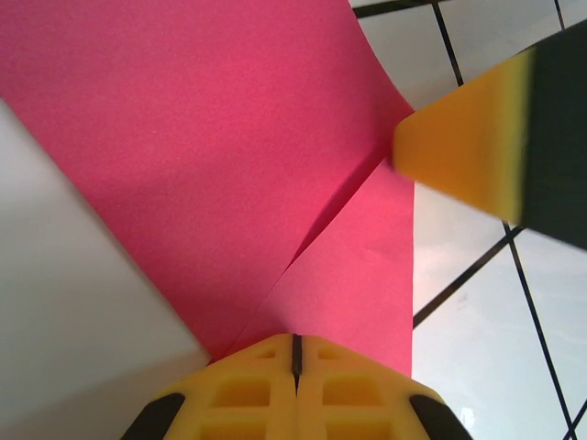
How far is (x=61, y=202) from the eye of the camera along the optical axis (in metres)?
0.073

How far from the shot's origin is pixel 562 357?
0.556ft

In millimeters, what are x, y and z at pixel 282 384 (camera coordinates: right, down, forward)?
(-2, 30, 68)

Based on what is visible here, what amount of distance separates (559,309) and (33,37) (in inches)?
8.58

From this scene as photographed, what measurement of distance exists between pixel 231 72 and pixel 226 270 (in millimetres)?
51

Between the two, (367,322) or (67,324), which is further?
(367,322)

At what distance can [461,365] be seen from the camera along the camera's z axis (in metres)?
0.133

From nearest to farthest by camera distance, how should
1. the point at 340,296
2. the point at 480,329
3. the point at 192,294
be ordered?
the point at 192,294, the point at 340,296, the point at 480,329

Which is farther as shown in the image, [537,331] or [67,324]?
[537,331]

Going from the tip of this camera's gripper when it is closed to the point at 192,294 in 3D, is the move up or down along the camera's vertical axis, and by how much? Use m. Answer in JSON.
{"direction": "up", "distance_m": 0.017}

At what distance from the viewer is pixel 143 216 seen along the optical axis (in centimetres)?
8.1

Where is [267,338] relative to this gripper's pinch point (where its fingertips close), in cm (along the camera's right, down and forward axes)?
(-0.7, -0.6, -0.6)

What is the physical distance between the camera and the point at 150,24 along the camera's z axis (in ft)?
0.274

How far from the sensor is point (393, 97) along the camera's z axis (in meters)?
0.121

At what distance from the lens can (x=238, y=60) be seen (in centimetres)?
9.4

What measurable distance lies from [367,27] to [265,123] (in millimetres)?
53

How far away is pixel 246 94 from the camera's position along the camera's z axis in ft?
0.311

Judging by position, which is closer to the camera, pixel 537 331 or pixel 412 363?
pixel 412 363

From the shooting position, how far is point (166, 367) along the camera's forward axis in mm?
82

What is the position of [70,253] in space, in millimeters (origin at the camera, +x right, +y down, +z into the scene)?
(-45, 6, 74)

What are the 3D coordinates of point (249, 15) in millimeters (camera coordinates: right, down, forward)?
(-11, -55, 96)

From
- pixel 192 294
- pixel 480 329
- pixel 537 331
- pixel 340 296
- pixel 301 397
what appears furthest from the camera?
pixel 537 331

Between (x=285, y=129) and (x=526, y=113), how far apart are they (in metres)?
0.056

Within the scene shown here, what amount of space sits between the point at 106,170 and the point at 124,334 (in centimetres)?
3.5

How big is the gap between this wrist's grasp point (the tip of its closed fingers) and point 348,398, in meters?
0.023

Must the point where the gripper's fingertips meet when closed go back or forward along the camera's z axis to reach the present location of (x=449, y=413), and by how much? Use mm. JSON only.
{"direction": "back", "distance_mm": 35}

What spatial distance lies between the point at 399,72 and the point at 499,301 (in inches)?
3.88
